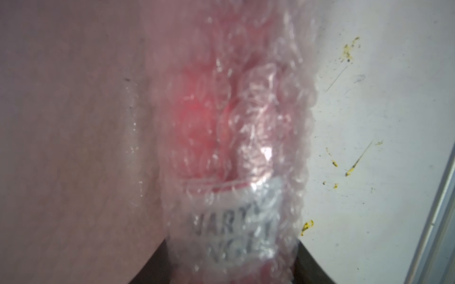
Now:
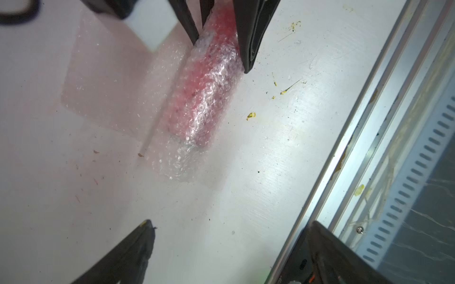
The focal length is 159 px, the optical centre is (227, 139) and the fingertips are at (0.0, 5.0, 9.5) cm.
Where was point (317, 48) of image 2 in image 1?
[395, 76]
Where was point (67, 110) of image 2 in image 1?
out of view
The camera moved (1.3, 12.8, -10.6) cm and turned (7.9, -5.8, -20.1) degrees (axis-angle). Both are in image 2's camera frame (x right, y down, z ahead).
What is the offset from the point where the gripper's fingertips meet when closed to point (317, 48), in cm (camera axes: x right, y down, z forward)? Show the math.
Same point in image 1: (395, 76)
Lens distortion: small
With the camera's turn undone = (395, 76) rotated by (-7.9, 5.8, 20.1) degrees = (438, 163)
Disparity in x = 438 - 317 = 121 px
Pixels from centre = 438 - 227 = 211 px
Depth = (focal length × move right - pixels from centre × move ahead) / disparity = (159 × 1.3 - 211 × (-10.6)) / 121 = (206.7 - (-2236.6)) / 121 = 2443.3 / 121 = 20.2 cm
Right of the camera ≈ 11.4 cm
Down from the camera ≈ -10.9 cm
From the fingertips = (right, down, depth) - fingertips = (11.4, -10.9, 20.2) - (0.0, 5.0, 9.5) = (11.4, -15.9, 10.7) cm
Between the fingers? no
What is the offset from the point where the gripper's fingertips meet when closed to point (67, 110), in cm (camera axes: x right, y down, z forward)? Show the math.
Same point in image 1: out of view, so can't triangulate
Estimated depth ≈ 21.6 cm
Right of the camera ≈ -21.8 cm
Down from the camera ≈ -3.7 cm
From the fingertips = (right, down, depth) - fingertips = (-21.8, -3.7, 21.6) - (0.0, 5.0, 9.5) = (-21.8, -8.7, 12.1) cm
Between the fingers? no
